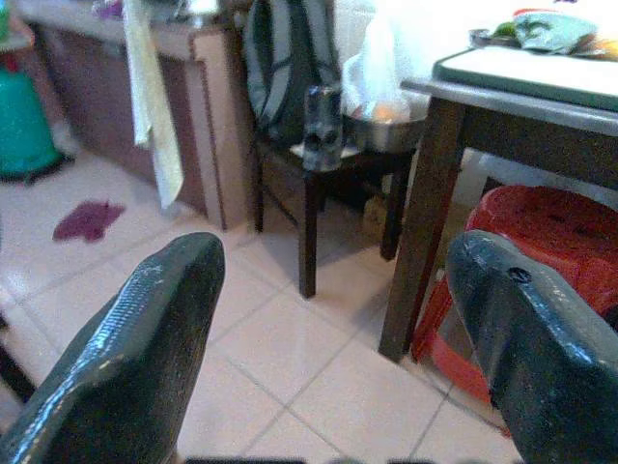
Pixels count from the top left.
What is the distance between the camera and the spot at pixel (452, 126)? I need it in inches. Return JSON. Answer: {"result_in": 24}
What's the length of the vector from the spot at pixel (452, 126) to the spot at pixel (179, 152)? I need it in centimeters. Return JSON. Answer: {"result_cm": 96}
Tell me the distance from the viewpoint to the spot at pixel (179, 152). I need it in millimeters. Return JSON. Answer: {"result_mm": 1296}
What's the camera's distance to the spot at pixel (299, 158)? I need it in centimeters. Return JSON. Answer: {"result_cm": 98}
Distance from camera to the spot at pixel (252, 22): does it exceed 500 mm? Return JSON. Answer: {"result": true}
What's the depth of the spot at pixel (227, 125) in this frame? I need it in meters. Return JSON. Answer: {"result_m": 1.19}
